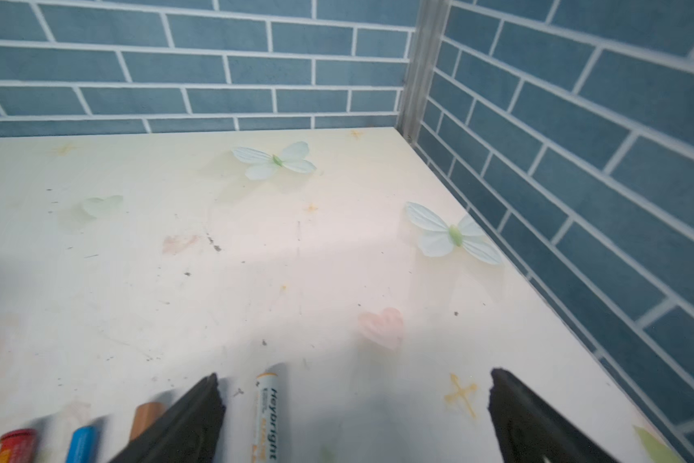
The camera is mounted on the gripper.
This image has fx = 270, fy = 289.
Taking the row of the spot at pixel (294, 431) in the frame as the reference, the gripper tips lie above it.
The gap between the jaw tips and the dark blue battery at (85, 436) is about 15 centimeters.
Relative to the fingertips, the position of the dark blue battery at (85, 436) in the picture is lower.
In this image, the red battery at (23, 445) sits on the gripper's left.
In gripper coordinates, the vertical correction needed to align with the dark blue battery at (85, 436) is 7 centimeters down.
